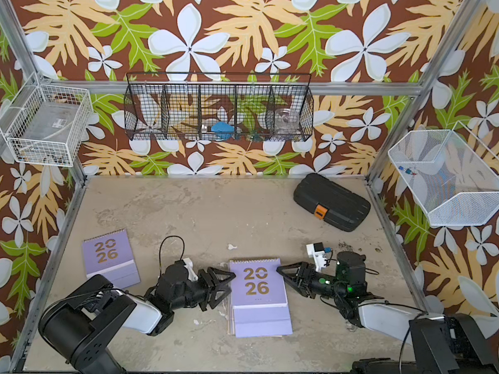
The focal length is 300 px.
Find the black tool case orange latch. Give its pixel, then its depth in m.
(342, 208), 1.061 m
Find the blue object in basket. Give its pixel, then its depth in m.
(223, 132), 0.945 m
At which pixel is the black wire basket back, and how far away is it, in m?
(180, 106), 1.009 m
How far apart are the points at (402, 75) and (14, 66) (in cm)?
114.6
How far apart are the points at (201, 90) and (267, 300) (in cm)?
65.7
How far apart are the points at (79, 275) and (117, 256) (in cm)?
12.7
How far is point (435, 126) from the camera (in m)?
0.922
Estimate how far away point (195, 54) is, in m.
0.885
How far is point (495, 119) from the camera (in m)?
0.720
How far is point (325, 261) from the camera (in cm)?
83.9
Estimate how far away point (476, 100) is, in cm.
77.3
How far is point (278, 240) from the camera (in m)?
1.053
